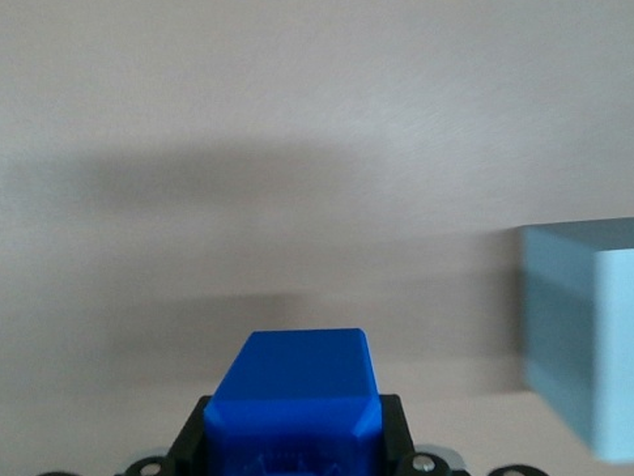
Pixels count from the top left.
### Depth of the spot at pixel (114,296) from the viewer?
27.9cm

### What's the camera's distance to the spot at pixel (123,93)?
26.3cm

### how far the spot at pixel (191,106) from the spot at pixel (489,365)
21.6cm

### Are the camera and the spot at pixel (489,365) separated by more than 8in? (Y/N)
Y

